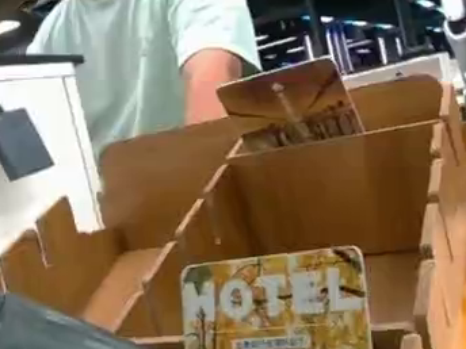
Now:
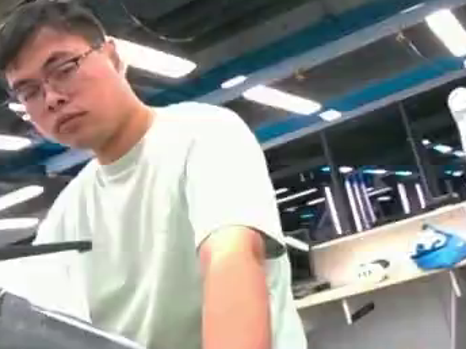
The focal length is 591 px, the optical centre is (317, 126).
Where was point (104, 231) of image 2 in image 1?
[91, 52]
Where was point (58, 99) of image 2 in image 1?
out of view
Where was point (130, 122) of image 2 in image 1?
out of view
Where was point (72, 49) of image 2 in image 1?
out of view
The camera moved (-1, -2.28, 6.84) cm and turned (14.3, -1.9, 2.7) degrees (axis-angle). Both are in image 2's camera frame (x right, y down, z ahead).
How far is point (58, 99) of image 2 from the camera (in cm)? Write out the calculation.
In image 1: out of view, so can't triangulate
Depth by eye ≈ 87.3 cm
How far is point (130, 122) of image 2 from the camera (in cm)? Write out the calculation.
In image 1: out of view, so can't triangulate
Depth by eye ≈ 94.8 cm
